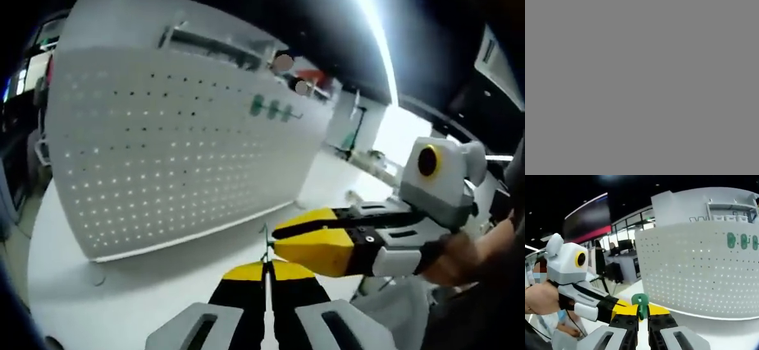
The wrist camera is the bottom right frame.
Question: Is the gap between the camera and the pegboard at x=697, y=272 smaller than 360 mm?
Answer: yes

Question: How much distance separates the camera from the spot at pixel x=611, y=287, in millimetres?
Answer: 2470 mm from the camera.

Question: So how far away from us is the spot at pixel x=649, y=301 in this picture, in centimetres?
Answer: Its depth is about 45.4 cm.

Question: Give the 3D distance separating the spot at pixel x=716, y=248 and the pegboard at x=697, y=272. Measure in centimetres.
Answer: 10.2 cm

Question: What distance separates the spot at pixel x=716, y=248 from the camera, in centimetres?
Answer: 19.8 cm.

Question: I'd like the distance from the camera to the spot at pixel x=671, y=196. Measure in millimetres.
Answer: It's 2135 mm away.

